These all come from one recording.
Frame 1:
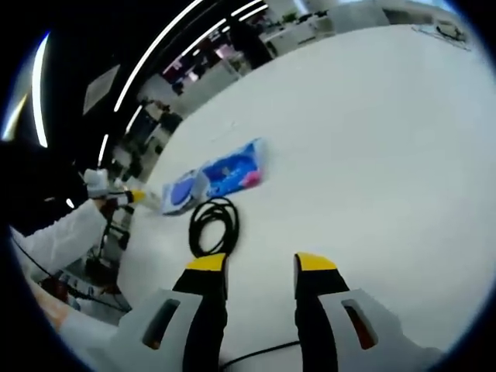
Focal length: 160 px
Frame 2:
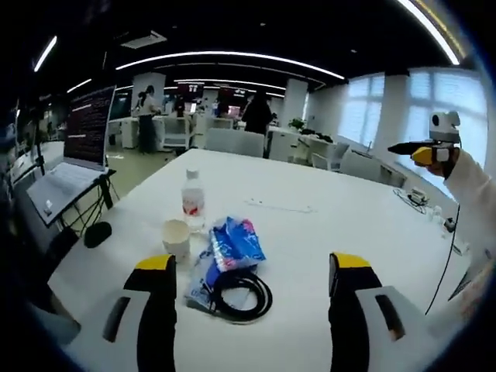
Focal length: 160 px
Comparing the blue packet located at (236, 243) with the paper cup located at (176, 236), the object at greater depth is the blue packet.
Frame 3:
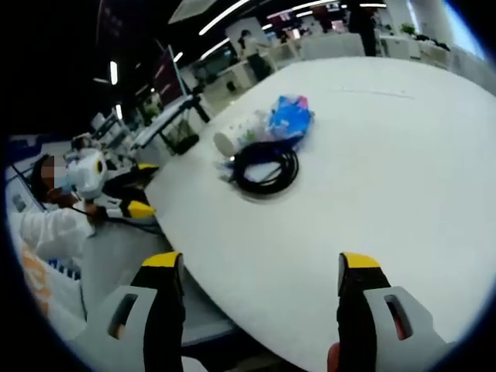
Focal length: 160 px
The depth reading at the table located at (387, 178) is 17.9 centimeters.
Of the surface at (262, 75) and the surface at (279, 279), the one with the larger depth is the surface at (262, 75).
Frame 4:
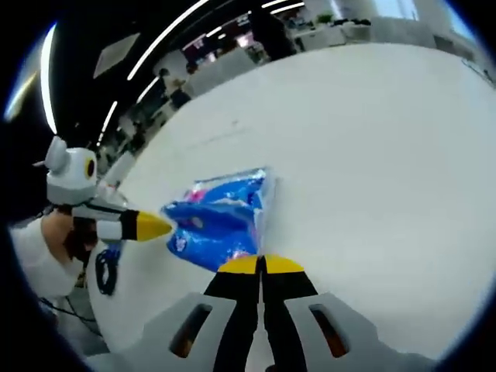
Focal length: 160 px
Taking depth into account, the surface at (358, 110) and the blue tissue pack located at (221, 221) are 22.1 centimeters apart.
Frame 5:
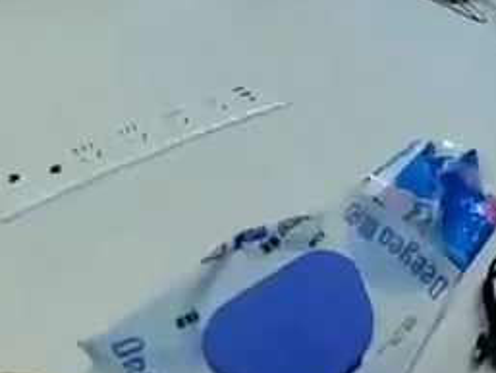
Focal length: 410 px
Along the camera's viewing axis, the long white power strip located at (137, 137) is 32.8 centimeters out.
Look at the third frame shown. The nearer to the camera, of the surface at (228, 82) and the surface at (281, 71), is the surface at (281, 71).
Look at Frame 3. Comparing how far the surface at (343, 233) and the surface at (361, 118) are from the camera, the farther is the surface at (361, 118).
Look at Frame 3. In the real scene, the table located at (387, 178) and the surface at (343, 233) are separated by 10.7 centimeters, point to point.
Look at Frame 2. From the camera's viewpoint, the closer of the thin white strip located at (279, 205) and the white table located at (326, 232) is the white table.
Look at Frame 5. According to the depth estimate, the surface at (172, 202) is 28.1 centimeters from the camera.
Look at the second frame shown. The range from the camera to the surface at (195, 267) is 30.7 centimeters.
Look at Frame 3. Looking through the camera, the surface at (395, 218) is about 14.3 centimeters away.
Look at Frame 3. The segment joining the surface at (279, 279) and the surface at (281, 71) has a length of 104.3 centimeters.
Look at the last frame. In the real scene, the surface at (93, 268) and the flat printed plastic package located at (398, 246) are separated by 19.7 centimeters, point to point.
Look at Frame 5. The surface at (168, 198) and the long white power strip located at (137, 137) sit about 7.4 centimeters from each other.
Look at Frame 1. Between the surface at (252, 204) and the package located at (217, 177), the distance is 11.6 centimeters.
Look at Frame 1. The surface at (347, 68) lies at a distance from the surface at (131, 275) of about 94.1 centimeters.
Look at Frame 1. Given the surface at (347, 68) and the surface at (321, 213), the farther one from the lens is the surface at (347, 68).
